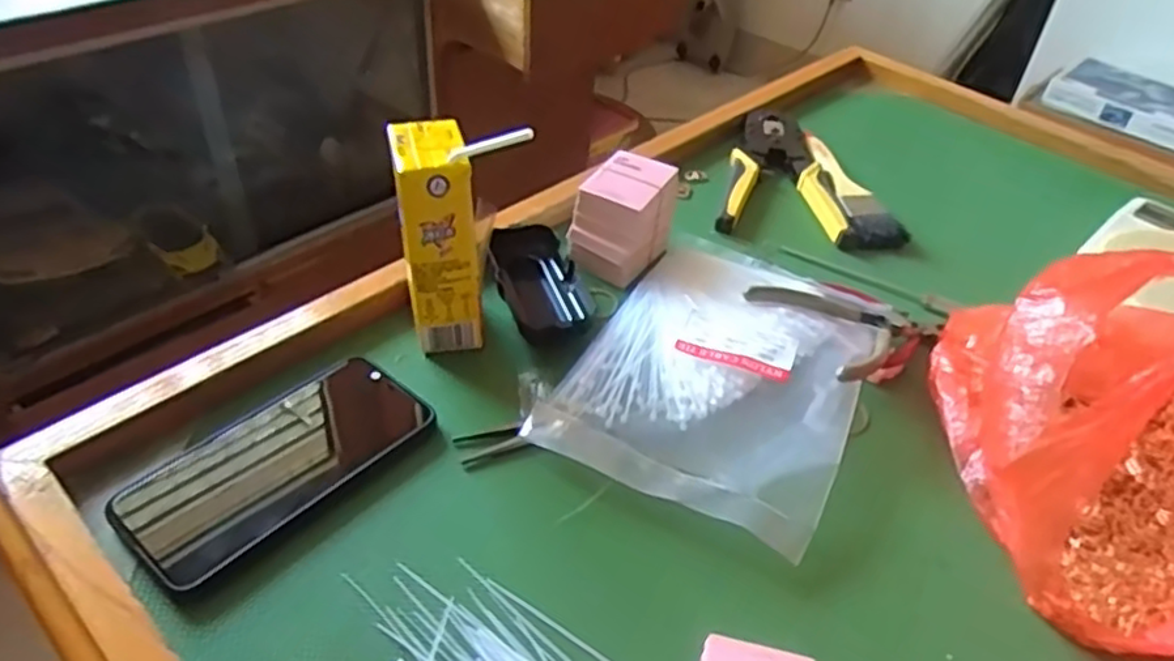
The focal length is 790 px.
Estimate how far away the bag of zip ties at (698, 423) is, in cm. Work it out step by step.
Edges: (535, 404), (815, 532)
True size parallel to the image plane: about 19.2 cm
Size in pixels = sqrt((815 - 535)^2 + (532 - 404)^2) = 308 px
Depth = focal length * true size / size in pixels = 790 * 19.2 / 308 = 49.2 cm
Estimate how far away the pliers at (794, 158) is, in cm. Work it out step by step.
Edges: (714, 225), (850, 225)
True size parallel to the image plane: about 11.6 cm
Size in pixels = 850 - 714 = 136 px
Depth = focal length * true size / size in pixels = 790 * 11.6 / 136 = 67.4 cm
